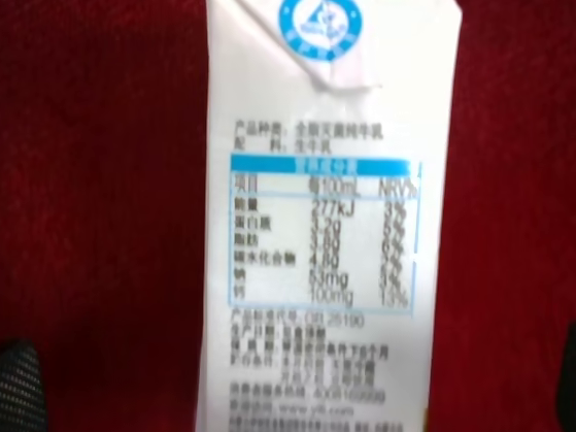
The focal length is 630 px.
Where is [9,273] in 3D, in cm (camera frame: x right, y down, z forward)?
(-7.4, 1.5, 16.8)

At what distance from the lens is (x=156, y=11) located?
157mm

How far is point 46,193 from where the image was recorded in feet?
0.540

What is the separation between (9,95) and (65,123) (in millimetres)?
15

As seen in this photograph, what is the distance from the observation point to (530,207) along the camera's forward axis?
0.168 m

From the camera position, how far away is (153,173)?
164 millimetres

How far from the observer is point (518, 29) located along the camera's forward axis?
6.33 inches

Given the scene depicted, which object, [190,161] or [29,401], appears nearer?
[29,401]

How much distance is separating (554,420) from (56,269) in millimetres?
144

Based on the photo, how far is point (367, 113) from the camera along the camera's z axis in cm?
11.0

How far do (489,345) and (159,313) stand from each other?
9.1 cm

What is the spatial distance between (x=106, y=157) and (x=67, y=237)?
0.079ft

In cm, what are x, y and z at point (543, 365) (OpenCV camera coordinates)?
(7.1, 4.1, 17.5)

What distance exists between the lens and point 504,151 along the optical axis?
0.166m

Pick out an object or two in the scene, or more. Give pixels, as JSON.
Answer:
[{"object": "carton", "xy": [327, 237]}]

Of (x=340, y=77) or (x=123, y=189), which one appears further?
(x=123, y=189)

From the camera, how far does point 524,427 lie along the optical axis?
0.585ft
